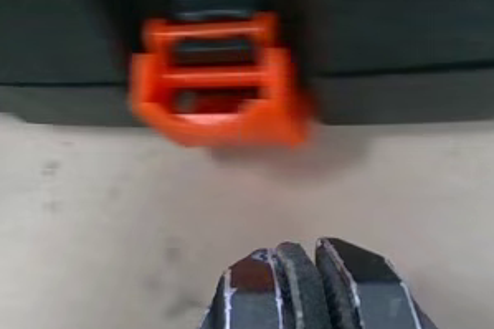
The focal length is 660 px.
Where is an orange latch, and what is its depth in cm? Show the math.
Pixel: (202, 103)
Edges: (220, 22), (220, 144)
Size in the image = 144 - 22 = 122 px
Real size ≈ 2.2 cm
Depth = focal length · real size / size in the image = 660 · 2.2 / 122 = 11.9 cm
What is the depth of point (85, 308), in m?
0.15
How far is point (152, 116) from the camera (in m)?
0.12
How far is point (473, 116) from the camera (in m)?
0.13
